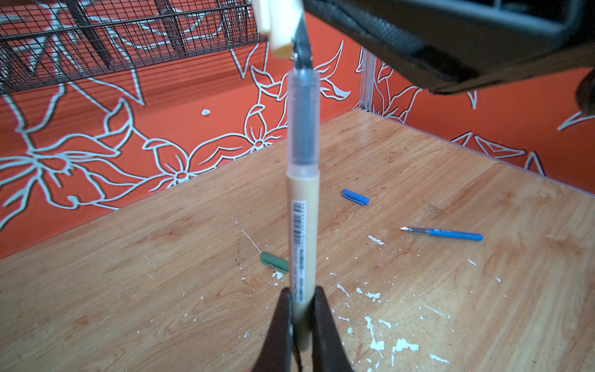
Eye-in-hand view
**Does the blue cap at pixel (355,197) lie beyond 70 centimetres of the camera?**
no

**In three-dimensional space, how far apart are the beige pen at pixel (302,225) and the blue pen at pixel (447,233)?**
37.4 centimetres

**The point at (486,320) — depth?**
26.4 centimetres

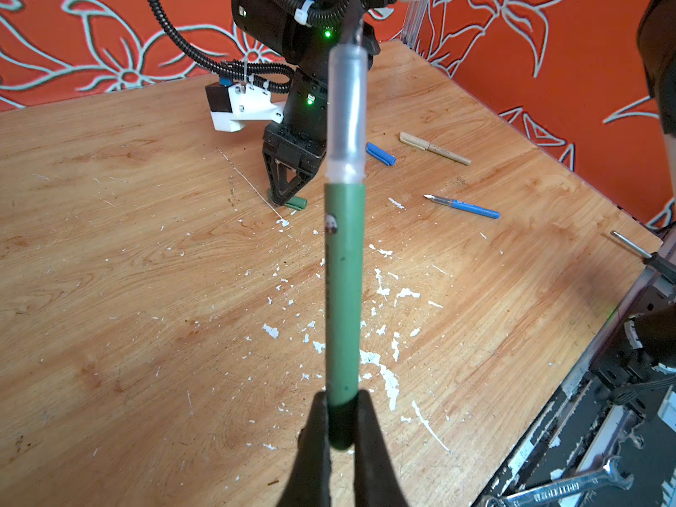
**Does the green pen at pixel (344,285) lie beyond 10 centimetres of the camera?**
no

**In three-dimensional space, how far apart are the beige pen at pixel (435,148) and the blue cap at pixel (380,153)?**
11.3 centimetres

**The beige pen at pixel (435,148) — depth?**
51.3 centimetres

